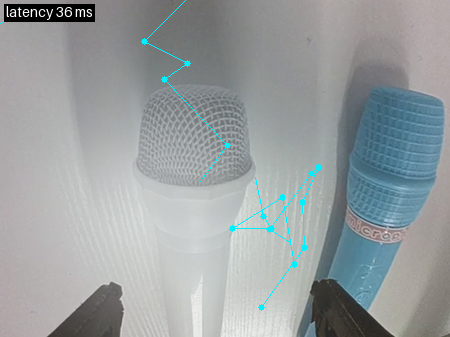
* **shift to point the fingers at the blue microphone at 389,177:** 7.4 cm right / 2.8 cm up
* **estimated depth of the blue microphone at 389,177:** 11.3 cm
